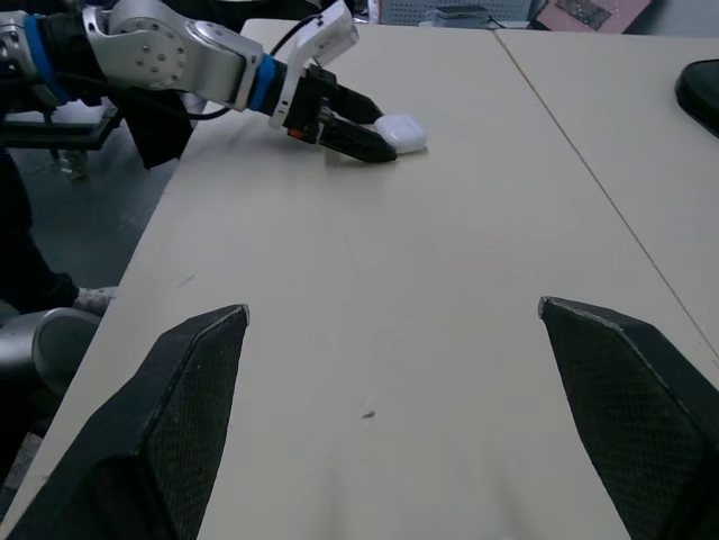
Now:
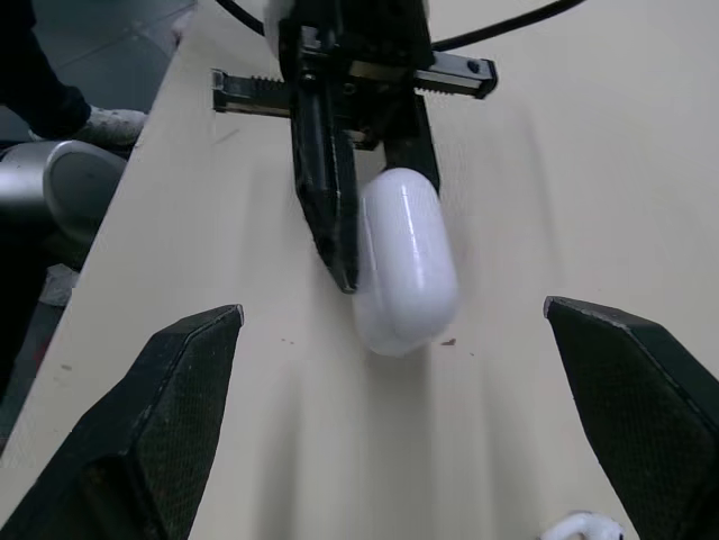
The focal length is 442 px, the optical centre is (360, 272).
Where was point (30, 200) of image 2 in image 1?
[21, 360]
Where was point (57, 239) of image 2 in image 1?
[40, 393]
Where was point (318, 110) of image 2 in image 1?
moved
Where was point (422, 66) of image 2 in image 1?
moved
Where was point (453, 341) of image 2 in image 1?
[367, 410]
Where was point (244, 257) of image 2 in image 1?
hidden
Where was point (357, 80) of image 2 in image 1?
moved
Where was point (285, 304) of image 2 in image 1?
hidden
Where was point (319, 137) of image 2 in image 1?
moved
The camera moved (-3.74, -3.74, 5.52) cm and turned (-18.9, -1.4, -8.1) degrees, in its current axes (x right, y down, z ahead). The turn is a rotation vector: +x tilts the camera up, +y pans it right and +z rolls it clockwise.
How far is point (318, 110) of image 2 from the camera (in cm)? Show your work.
In image 1: it moved, so can't triangulate
Estimated depth ≈ 14.2 cm
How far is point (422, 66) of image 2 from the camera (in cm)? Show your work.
In image 1: it moved, so can't triangulate
Estimated depth ≈ 15.0 cm
